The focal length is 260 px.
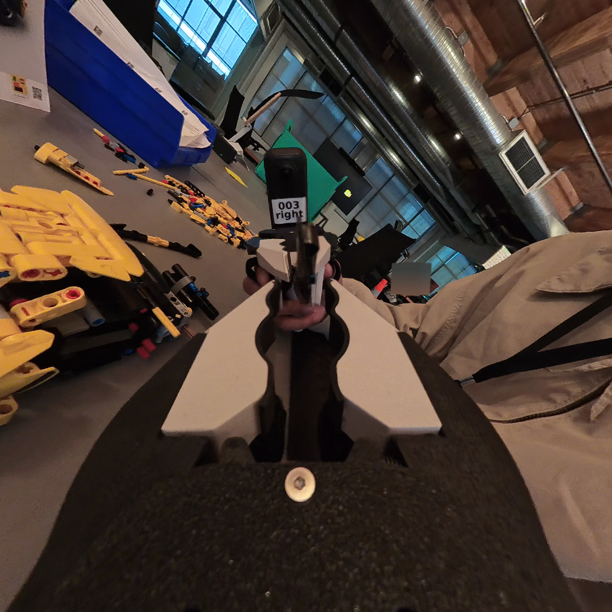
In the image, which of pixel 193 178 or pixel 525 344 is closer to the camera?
pixel 525 344

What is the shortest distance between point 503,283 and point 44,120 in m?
0.631

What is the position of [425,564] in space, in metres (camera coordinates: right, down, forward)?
(0.019, 0.041, 0.041)

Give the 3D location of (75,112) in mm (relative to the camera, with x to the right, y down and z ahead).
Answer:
(-347, -291, 387)

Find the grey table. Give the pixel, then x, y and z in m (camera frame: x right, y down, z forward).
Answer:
(83,431), at (-0.116, 0.065, 0.133)

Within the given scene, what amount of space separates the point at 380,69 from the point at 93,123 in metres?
5.242

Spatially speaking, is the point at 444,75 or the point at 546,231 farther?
the point at 546,231

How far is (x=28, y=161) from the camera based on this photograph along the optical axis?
0.244 m

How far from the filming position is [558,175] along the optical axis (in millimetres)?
3448

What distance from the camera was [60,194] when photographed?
140 millimetres

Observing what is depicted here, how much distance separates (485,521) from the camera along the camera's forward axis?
0.155 ft

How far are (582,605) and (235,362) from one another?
0.943 ft

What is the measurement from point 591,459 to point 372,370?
24.3 cm

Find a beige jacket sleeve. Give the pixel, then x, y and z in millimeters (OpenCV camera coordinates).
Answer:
(496,331), at (240, 32, 323)

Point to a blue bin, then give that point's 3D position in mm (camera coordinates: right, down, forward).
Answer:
[116, 86], at (-285, -330, 385)

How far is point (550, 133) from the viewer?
10.764 feet

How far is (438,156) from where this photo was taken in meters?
4.560

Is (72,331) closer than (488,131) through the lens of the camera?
Yes

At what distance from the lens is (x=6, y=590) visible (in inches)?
3.50

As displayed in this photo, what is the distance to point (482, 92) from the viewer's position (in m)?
2.893
